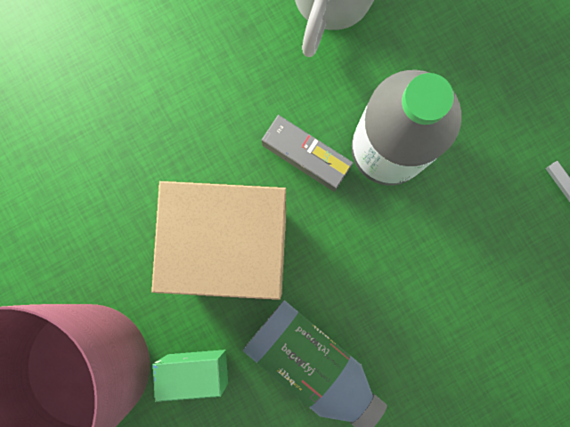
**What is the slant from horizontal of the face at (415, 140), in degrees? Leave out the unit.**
61

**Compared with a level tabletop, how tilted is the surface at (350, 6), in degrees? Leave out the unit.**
87

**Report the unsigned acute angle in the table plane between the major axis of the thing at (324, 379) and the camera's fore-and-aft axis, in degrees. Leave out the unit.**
49

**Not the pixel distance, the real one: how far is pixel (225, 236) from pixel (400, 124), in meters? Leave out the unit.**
0.14

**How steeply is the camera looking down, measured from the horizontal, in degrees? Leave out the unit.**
85

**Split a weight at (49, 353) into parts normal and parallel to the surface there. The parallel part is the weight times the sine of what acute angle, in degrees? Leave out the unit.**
0

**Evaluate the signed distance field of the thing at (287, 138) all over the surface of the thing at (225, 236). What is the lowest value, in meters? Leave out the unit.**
0.04

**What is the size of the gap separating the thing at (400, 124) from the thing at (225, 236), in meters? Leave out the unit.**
0.07

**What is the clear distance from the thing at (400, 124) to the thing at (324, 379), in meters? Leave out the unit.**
0.13

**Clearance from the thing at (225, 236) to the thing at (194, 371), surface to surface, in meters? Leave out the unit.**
0.05

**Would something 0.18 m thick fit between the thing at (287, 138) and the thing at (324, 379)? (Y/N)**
N

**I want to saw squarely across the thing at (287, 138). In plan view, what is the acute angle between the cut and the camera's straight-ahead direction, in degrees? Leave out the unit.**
33

